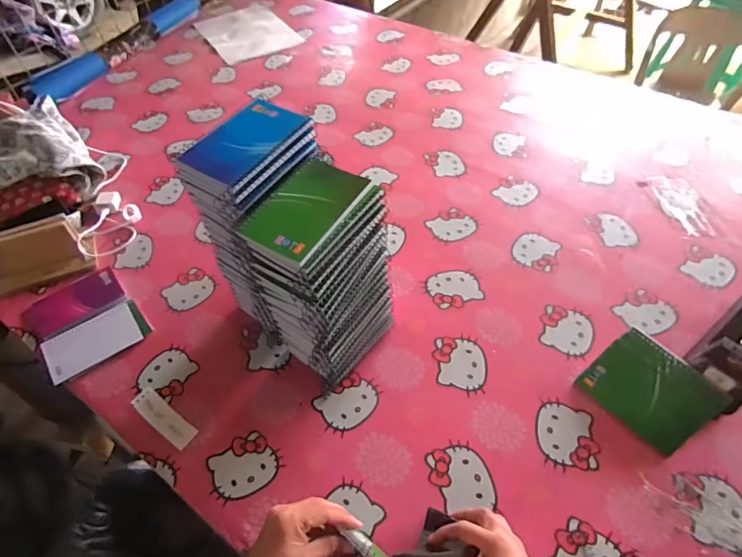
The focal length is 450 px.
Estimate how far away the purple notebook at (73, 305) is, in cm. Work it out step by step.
Edges: (23, 328), (117, 280)
True span ~ 16.9 cm
Apparent span = sqrt((117 - 23)**2 + (328 - 280)**2) = 106 px
Depth = focal length * true span / apparent span = 450 * 16.9 / 106 = 71.7 cm
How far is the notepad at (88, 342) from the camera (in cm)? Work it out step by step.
Edges: (46, 366), (143, 316)
True span ~ 16.2 cm
Apparent span = sqrt((143 - 46)**2 + (366 - 316)**2) = 109 px
Depth = focal length * true span / apparent span = 450 * 16.2 / 109 = 66.9 cm
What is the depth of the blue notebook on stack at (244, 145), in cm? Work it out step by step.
Edges: (175, 164), (312, 121)
True span ~ 15.1 cm
Apparent span = sqrt((312 - 175)**2 + (164 - 121)**2) = 144 px
Depth = focal length * true span / apparent span = 450 * 15.1 / 144 = 47.2 cm
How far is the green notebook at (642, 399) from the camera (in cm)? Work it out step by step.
Edges: (603, 351), (699, 430)
True span ~ 15.5 cm
Apparent span = sqrt((699 - 603)**2 + (430 - 351)**2) = 124 px
Depth = focal length * true span / apparent span = 450 * 15.5 / 124 = 56.2 cm
